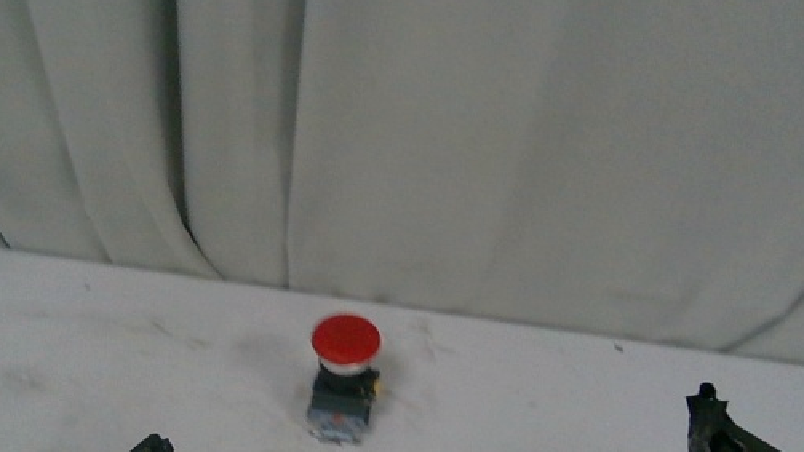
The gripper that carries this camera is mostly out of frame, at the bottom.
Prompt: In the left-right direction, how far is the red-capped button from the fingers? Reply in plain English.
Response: My estimate is 1.4 cm to the left.

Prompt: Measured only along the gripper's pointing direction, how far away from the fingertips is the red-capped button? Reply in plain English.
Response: Around 21.7 cm forward.

